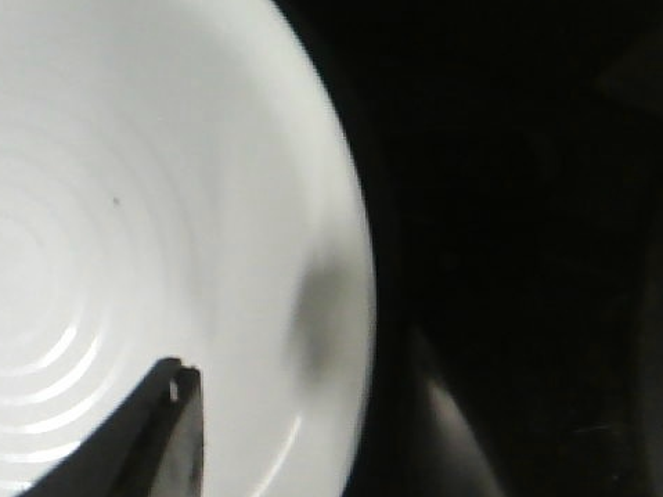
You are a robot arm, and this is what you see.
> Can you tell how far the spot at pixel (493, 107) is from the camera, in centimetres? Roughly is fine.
14 centimetres.
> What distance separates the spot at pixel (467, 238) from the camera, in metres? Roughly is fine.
That's 0.14 metres.
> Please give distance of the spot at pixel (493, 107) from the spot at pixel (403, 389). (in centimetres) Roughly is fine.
Just about 6 centimetres.
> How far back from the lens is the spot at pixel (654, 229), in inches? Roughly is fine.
It's about 5 inches away.
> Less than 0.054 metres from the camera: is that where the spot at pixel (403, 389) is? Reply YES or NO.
NO.
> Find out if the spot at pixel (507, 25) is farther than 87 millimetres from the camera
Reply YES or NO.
YES.
